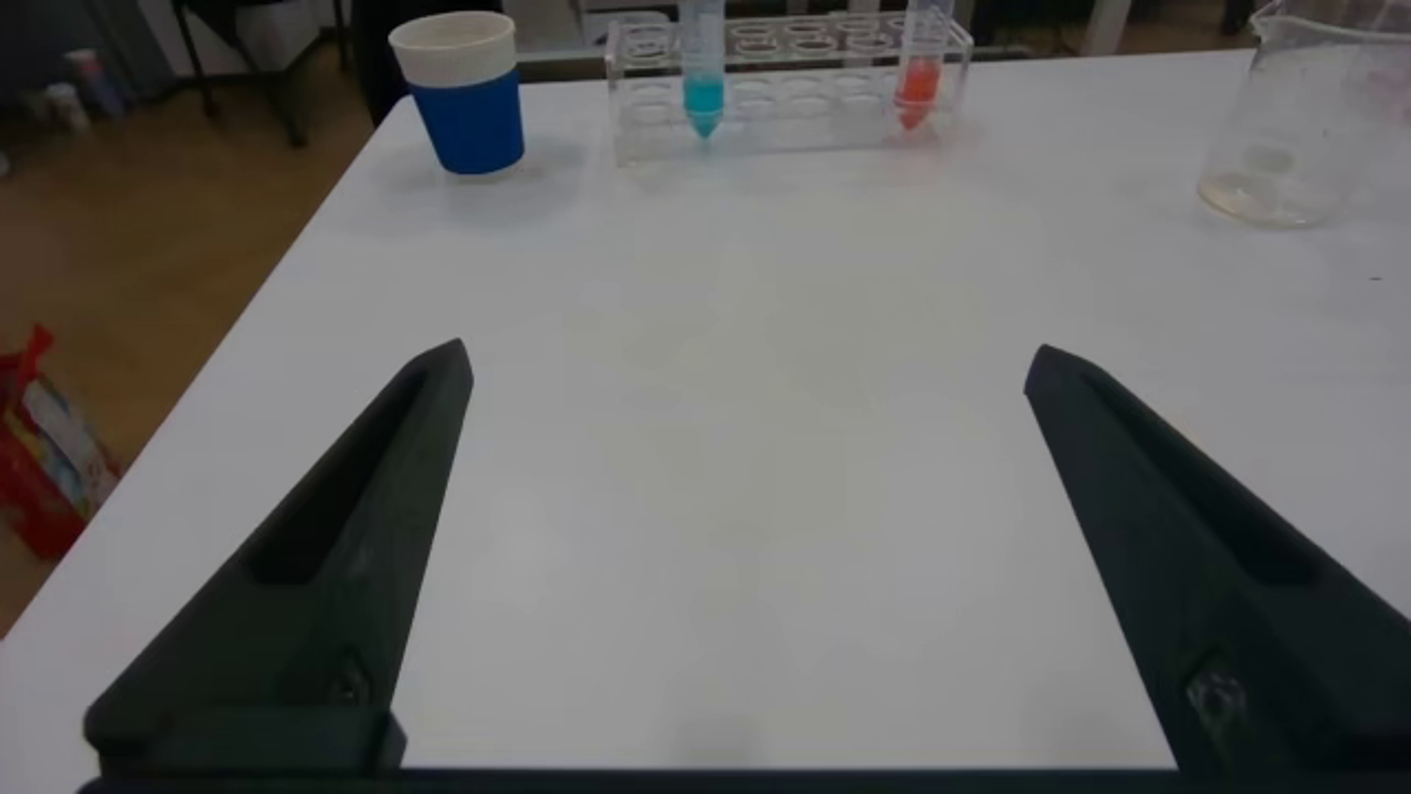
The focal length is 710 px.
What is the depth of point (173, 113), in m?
2.558
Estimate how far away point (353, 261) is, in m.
0.421
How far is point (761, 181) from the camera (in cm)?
47.6
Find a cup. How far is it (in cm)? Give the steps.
Pixel: (481, 122)
Endpoints: (415, 97), (516, 89)
Apparent span = sqrt((516 - 415)**2 + (97 - 89)**2) = 101 px
Real span ~ 6.3 cm
Depth = focal length * real span / apparent span = 710 * 6.3 / 101 = 44.3 cm
